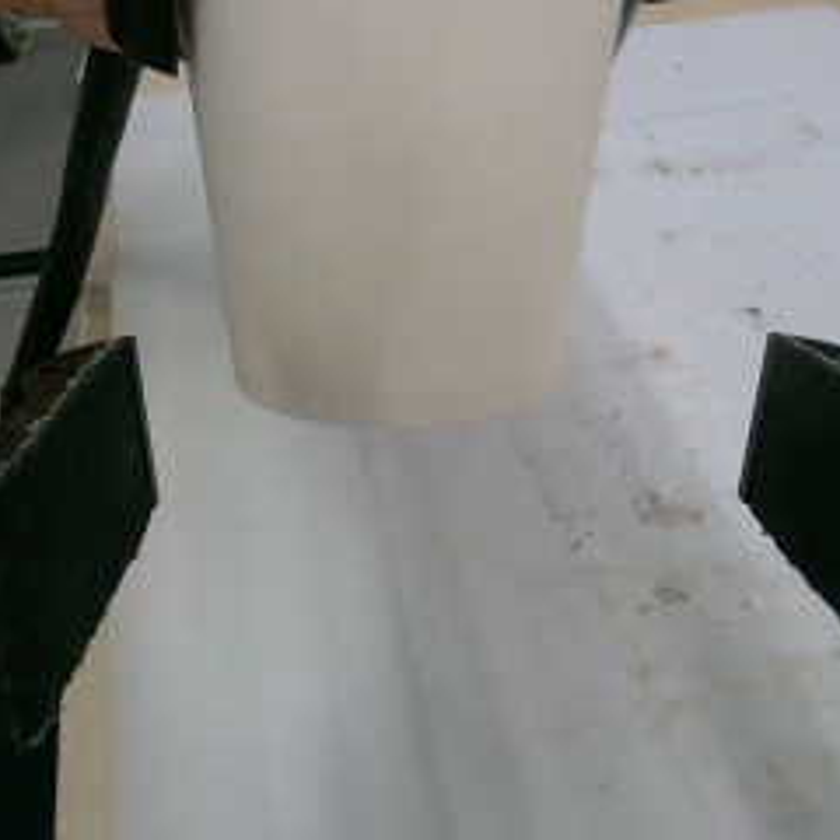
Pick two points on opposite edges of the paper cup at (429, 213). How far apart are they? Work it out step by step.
Real size ≈ 5.2 cm
Endpoints: (211, 213), (582, 213)
Size in pixels = 582 - 211 = 371 px
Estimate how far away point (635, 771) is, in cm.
19.0
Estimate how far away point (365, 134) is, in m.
0.090
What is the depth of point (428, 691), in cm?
20.6
